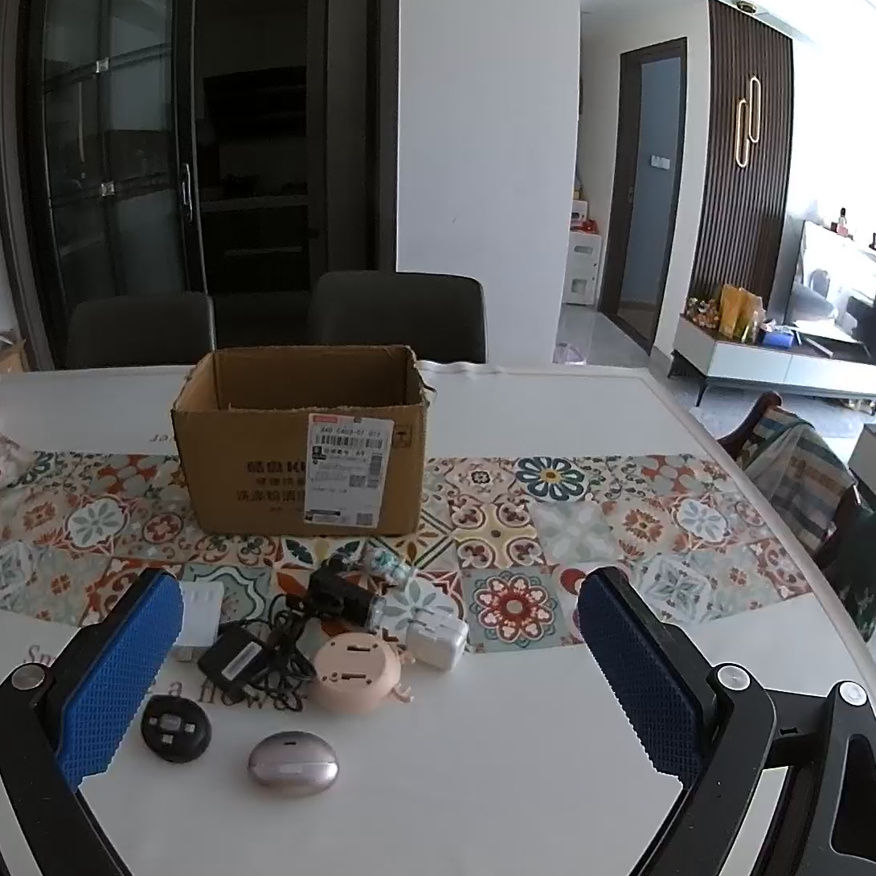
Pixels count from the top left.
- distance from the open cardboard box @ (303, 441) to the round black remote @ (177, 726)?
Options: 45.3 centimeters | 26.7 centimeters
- 26.7 centimeters
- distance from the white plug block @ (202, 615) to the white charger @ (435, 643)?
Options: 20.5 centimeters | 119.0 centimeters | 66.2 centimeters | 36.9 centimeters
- 20.5 centimeters
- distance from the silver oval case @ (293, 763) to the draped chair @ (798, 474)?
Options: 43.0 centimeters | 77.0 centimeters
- 77.0 centimeters
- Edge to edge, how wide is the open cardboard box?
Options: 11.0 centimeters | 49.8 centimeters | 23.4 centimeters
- 23.4 centimeters
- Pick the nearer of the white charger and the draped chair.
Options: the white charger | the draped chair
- the white charger
